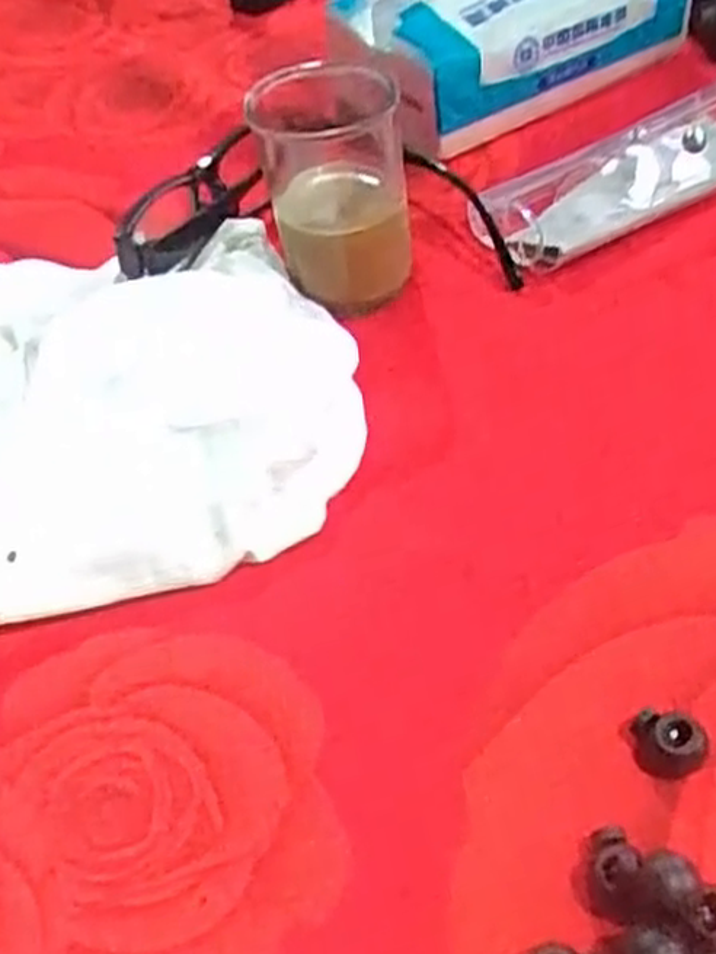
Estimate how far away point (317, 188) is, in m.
0.353
